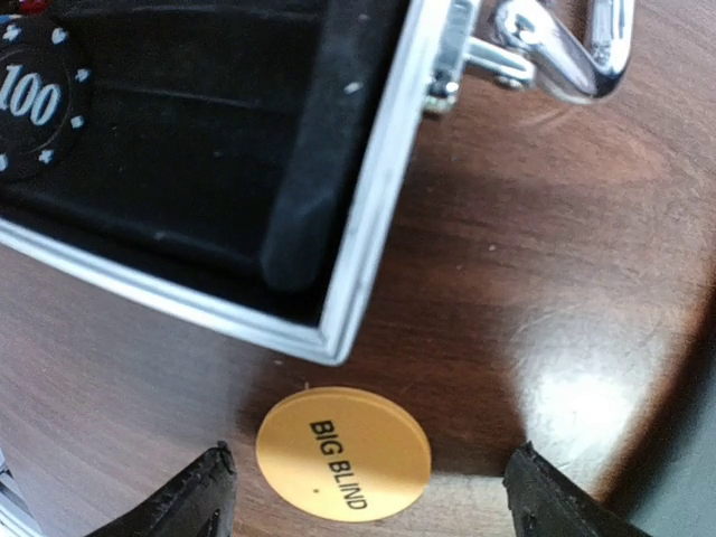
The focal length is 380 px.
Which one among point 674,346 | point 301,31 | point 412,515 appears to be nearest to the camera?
point 301,31

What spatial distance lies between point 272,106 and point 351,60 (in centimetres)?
3.6

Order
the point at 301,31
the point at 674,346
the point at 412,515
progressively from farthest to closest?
the point at 412,515
the point at 674,346
the point at 301,31

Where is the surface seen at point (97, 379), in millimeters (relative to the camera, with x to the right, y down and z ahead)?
(-89, 33, 99)

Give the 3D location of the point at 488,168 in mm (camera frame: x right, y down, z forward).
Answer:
(25, -23, 73)

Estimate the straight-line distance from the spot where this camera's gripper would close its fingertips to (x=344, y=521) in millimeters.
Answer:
29

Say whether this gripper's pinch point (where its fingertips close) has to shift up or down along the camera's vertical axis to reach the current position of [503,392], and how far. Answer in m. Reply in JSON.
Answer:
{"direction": "up", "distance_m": 0.025}

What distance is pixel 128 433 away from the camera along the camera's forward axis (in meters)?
0.103

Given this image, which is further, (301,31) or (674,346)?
(674,346)

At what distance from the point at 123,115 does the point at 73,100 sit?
0.015 metres

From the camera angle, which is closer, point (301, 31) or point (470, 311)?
point (301, 31)

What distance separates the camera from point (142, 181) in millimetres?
67

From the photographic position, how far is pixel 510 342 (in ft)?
0.269

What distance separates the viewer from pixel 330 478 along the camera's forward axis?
9.3cm

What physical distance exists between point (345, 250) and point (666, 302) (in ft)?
0.276

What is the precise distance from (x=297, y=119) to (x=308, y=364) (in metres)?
0.055

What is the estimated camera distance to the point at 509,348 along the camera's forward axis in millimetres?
82

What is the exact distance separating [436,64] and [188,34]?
0.053 m

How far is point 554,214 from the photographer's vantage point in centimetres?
7.3

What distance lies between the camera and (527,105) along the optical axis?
0.068 metres

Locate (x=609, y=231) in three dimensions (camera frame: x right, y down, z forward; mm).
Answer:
(54, -11, 73)

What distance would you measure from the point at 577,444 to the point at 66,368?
166 millimetres

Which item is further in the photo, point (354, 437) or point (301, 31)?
point (354, 437)

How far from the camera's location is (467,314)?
8.1 centimetres

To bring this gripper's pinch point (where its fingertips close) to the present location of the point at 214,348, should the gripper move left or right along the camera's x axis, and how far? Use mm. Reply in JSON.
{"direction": "left", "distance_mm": 40}

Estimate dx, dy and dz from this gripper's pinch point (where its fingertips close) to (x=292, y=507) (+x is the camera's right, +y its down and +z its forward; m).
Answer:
(-0.025, 0.020, 0.011)

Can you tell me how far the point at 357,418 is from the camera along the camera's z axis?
8.7 centimetres
